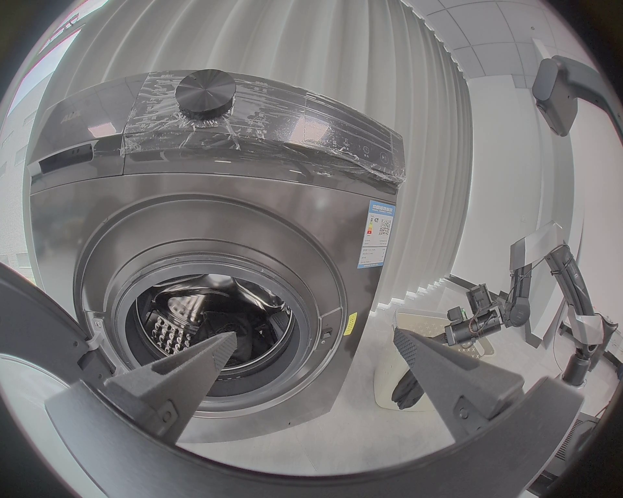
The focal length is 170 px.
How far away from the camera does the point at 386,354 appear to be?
55.2 centimetres

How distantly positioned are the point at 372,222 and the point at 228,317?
44.1 centimetres

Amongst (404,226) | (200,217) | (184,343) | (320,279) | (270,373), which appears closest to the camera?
(200,217)

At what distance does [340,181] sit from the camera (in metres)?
0.20

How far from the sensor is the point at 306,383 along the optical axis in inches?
12.64

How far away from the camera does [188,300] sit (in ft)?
1.44

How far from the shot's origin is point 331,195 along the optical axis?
0.21 m

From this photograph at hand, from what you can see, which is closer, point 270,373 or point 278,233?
point 278,233

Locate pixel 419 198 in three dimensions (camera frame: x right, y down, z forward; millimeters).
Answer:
(747, -346, 1013)

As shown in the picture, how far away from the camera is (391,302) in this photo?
4.140ft

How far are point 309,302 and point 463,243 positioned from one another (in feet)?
7.96

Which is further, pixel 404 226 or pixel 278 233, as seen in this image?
pixel 404 226

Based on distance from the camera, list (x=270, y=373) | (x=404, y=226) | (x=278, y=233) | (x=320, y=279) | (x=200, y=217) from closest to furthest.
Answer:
(x=200, y=217) < (x=278, y=233) < (x=320, y=279) < (x=270, y=373) < (x=404, y=226)

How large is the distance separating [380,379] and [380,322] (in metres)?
0.54

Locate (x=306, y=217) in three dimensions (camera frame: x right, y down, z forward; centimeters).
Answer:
(-0.5, -3.8, 20.3)

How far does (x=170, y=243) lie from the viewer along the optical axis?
0.15m

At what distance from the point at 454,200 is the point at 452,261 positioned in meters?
0.89

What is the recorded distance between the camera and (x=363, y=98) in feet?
1.93

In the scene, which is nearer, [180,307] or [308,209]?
[308,209]

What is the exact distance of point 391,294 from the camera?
3.904 ft

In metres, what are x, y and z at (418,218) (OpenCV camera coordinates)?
(0.762, -0.219, 1.066)

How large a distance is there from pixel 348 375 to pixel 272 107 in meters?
0.89

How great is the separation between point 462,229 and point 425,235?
3.564 ft
